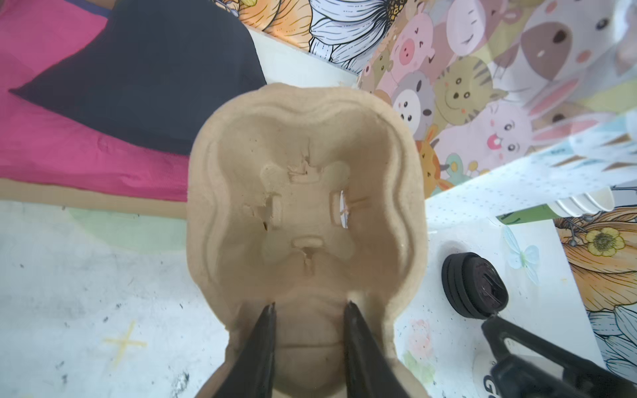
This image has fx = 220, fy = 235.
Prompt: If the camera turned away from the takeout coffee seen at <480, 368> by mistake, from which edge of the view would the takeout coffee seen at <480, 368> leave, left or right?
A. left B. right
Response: B.

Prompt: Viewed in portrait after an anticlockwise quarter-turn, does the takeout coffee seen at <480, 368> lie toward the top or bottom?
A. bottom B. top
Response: B.

